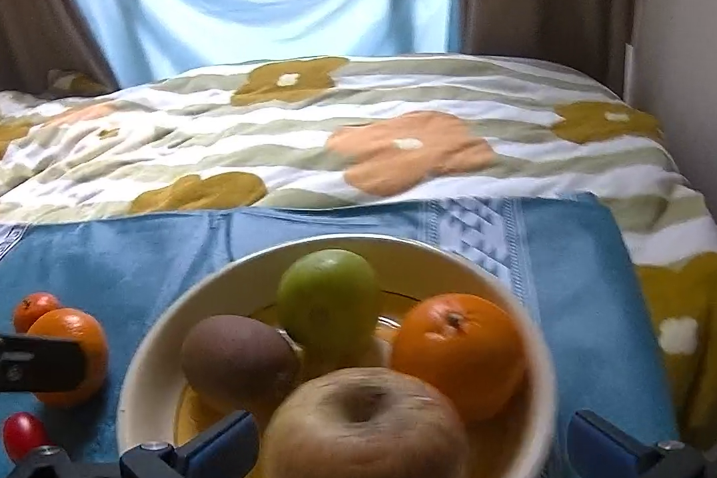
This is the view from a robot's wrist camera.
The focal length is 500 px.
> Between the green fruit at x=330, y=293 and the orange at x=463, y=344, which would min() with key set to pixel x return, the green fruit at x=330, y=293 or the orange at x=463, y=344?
the green fruit
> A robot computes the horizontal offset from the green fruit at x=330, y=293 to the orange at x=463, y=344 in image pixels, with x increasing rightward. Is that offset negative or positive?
positive
